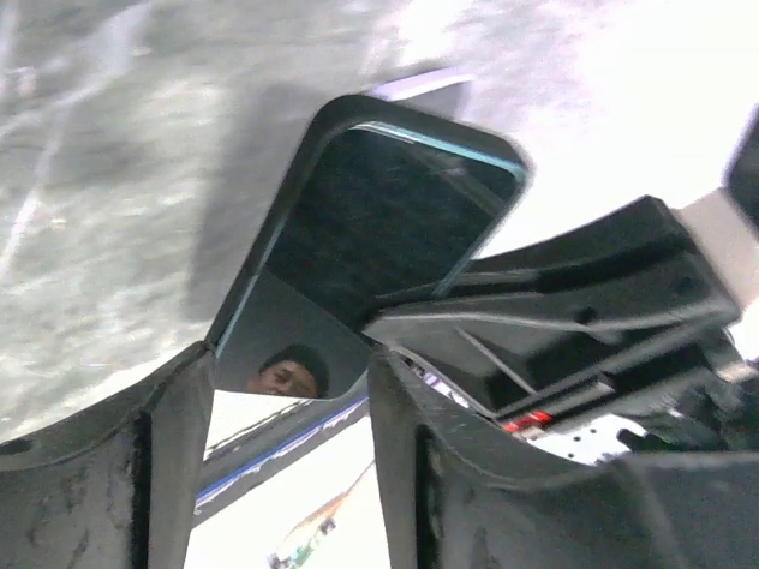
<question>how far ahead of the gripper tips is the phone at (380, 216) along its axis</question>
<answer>About 4.1 centimeters</answer>
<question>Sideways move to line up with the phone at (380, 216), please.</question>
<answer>Right by 2.7 centimeters</answer>
